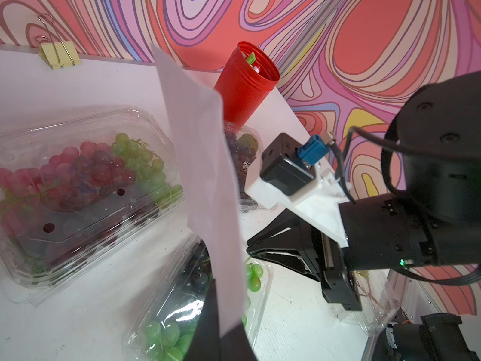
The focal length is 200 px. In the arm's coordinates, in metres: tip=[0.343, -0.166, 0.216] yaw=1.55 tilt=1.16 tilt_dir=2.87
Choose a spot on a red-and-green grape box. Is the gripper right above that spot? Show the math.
Red-and-green grape box: pixel (68, 194)
Going straight down, the gripper lands at: (132, 316)
Error right in the picture: about -0.101 m
Error up in the picture: about 0.101 m
Picture right, in the arm's axes = (cos(yaw), sin(yaw)) = (cos(1.55), sin(1.55)) = (0.021, 1.000)
Picture up, in the arm's axes = (-sin(yaw), cos(yaw)) = (-1.000, 0.021)
Move = error right * picture right + error up * picture up = -0.101 * (0.021, 1.000) + 0.101 * (-1.000, 0.021) = (-0.103, -0.099) m
New position = tip + move = (0.343, -0.166) + (-0.103, -0.099) = (0.240, -0.265) m
Length of the move = sqrt((-0.103)^2 + (-0.099)^2) = 0.143 m
Lined up (within 0.02 m)? 0.143 >= 0.02, so no
